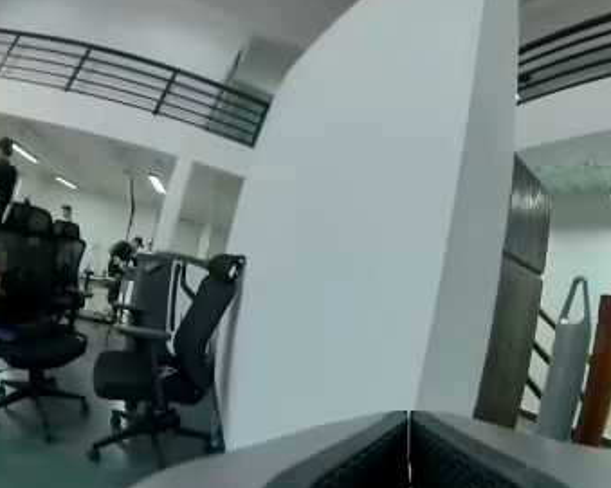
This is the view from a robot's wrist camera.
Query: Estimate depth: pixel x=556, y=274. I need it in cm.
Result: Looks like 202.6 cm.
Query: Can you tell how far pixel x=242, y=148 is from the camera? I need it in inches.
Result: Looks like 169.1 in.
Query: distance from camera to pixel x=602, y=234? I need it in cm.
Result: 161.5 cm, roughly.
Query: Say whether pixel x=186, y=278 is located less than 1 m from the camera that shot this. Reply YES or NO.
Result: NO
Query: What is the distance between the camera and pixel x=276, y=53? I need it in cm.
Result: It's about 542.1 cm away.
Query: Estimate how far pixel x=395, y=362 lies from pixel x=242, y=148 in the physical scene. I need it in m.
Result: About 4.458 m apart.
